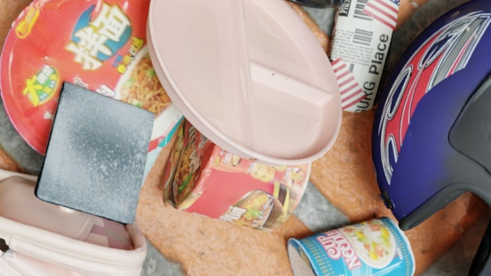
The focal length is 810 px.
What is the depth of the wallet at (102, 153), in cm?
76.8
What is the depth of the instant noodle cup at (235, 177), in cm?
82.6
